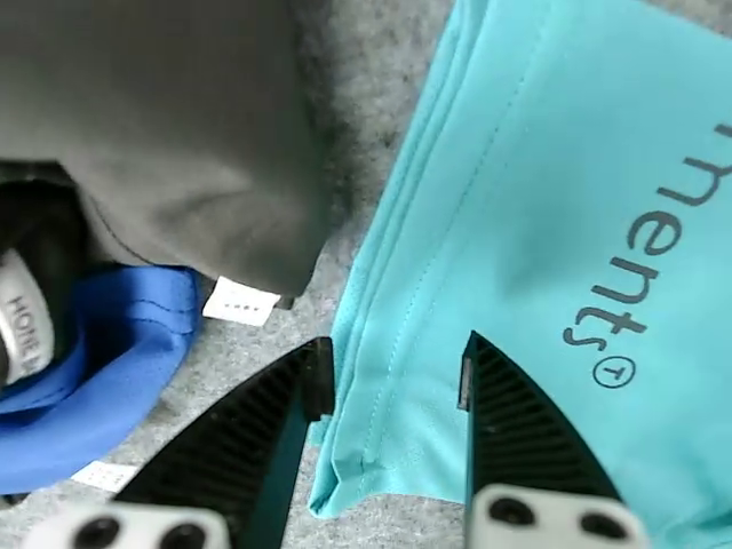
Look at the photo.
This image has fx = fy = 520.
As for pixel [723, 304] and pixel [125, 252], the farther away is pixel [723, 304].
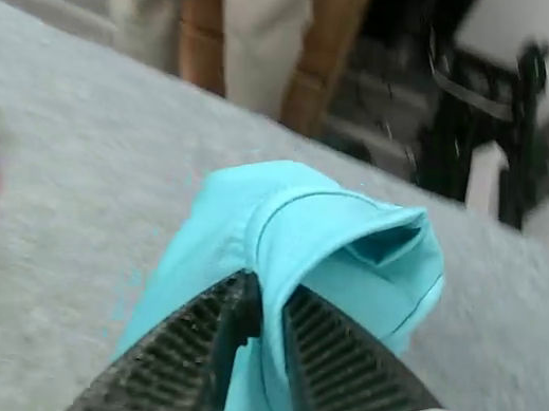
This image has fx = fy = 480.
As for pixel [259, 58] and pixel [235, 113], the farther away is pixel [259, 58].
